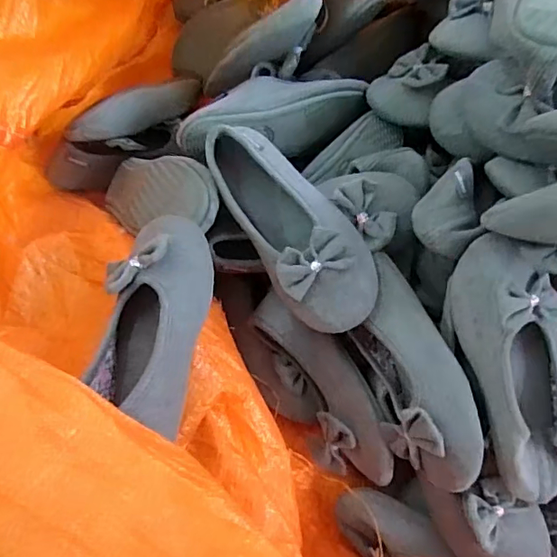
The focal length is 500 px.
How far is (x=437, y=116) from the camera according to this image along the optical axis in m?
0.53

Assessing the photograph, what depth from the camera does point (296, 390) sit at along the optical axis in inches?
21.92

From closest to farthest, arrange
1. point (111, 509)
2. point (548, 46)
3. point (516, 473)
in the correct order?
point (111, 509) < point (548, 46) < point (516, 473)

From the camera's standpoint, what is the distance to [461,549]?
464 mm

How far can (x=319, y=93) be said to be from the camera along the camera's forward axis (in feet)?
1.89

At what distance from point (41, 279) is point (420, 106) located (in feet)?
1.49

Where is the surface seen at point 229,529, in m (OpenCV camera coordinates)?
(-0.030, 0.151, 0.303)

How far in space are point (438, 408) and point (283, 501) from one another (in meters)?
0.17

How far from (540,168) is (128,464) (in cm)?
45.9

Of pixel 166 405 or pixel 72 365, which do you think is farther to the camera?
pixel 72 365

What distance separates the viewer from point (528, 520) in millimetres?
481

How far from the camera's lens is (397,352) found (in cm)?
46.6

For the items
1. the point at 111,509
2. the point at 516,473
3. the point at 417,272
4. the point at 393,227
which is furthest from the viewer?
the point at 417,272

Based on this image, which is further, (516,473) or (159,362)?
(516,473)

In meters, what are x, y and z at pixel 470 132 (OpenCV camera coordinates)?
(0.196, -0.149, 0.515)

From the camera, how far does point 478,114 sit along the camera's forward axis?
50.5cm

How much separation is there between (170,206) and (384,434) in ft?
1.02

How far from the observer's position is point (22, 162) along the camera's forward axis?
65.9 centimetres

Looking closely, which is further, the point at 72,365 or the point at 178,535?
the point at 72,365

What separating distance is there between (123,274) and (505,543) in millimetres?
423

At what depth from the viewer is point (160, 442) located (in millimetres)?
334

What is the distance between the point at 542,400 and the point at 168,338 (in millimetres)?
344

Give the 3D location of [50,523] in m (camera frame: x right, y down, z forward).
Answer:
(-0.130, 0.140, 0.288)
